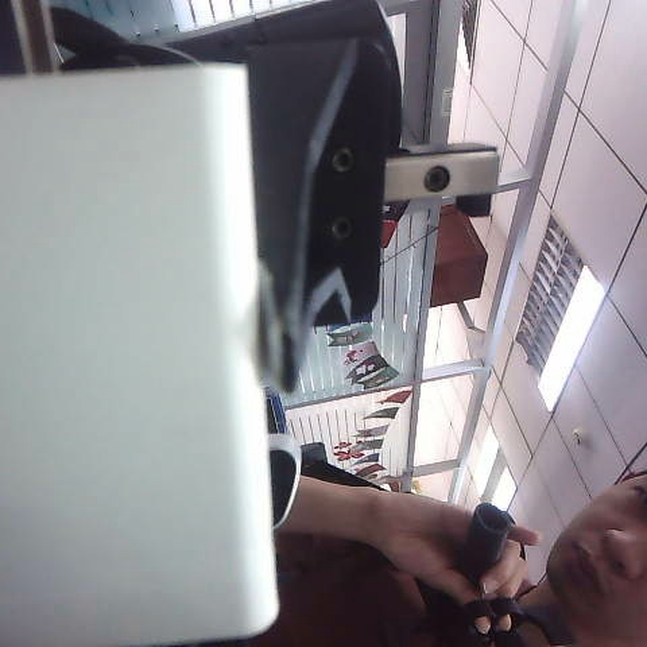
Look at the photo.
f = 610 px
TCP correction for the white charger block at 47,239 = 1.0 centimeters to the left, then 5.6 centimeters up
